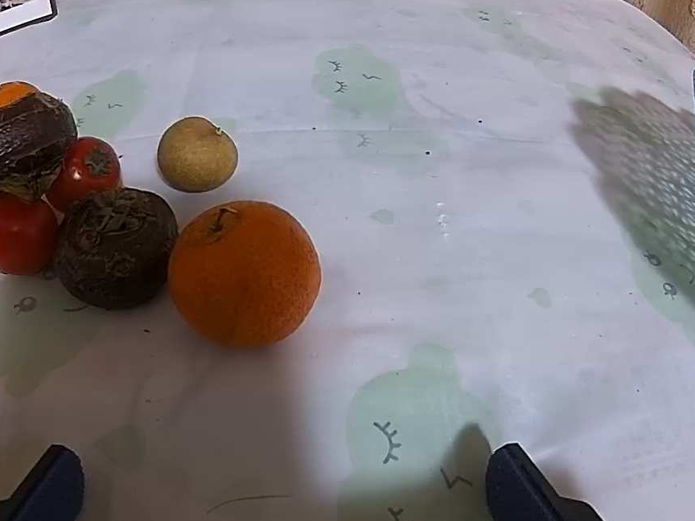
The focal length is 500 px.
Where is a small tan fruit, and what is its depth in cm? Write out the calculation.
Location: (194, 154)
Endpoints: (173, 188), (217, 127)
Span in pixels = √((217 − 173)² + (188 − 127)²) = 75 px
True span ≈ 2.6 cm
Distance from the camera = focal length × true span / span in pixels = 500 × 2.6 / 75 = 17.3 cm
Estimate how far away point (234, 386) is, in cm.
12.7
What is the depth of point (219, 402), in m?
0.125
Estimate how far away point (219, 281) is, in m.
0.114
